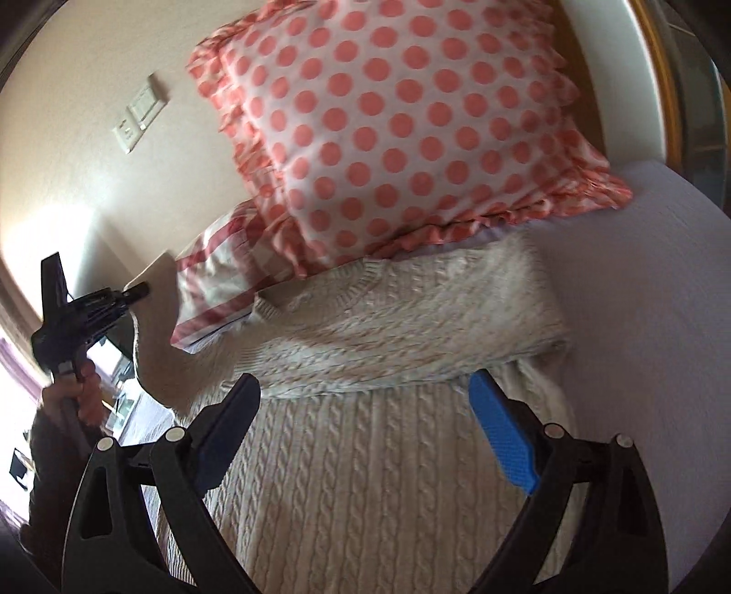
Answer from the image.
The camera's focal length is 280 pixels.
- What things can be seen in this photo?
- A knitted sweater, a ruffled pillow, a checked pillow, a bed, wall plates with an outlet, and a hand holding a black gripper device.
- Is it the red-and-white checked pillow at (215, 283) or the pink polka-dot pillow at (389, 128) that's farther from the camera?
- The red-and-white checked pillow.
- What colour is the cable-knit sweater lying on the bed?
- Beige
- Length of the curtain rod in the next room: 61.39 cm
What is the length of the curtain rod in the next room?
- 61.39 cm
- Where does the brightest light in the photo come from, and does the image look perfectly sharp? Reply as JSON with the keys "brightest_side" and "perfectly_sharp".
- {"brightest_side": "left", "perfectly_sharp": false}
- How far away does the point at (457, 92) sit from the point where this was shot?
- Around 23.0 cm.
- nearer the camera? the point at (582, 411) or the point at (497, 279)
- The point at (582, 411).
